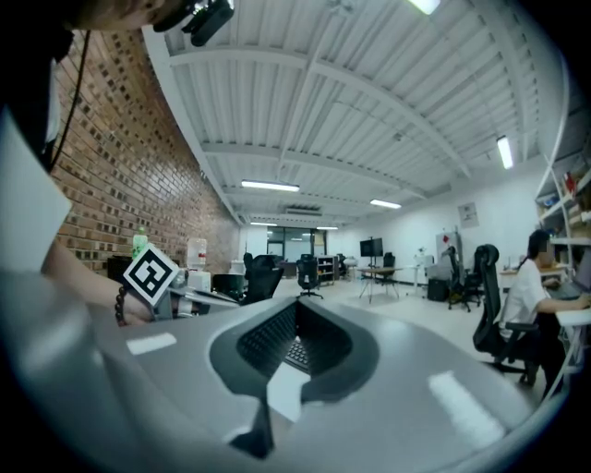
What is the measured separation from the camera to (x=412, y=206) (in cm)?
370.5

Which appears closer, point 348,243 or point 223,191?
point 223,191

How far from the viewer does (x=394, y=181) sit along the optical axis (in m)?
2.860

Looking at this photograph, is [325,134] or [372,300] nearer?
[325,134]

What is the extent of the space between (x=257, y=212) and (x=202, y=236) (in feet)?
9.128

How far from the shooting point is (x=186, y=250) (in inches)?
63.48

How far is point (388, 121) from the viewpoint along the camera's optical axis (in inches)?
56.71

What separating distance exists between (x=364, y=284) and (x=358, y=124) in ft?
14.932

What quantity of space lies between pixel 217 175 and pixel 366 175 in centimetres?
330.6

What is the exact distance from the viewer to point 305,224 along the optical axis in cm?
528.7

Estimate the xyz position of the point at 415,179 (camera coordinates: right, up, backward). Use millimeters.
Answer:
(2940, 1291, -2770)

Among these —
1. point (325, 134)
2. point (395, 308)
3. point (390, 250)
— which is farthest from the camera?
point (390, 250)

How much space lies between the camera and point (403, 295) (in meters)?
2.787

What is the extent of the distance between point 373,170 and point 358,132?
1193 millimetres

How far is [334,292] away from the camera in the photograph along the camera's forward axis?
3655 mm

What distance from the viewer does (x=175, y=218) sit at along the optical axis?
4.396 ft

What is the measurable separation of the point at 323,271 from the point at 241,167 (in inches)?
152.28

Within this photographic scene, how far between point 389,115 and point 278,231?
177.57 inches

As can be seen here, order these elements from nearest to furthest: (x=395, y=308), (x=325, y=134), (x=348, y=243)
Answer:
(x=325, y=134)
(x=395, y=308)
(x=348, y=243)

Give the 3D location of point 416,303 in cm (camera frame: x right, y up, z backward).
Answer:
(243.7, -149.5, -217.0)

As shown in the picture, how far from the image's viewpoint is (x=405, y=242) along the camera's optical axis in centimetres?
381.1

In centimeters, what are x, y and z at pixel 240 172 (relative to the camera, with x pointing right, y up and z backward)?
(-128.0, 131.5, -285.2)
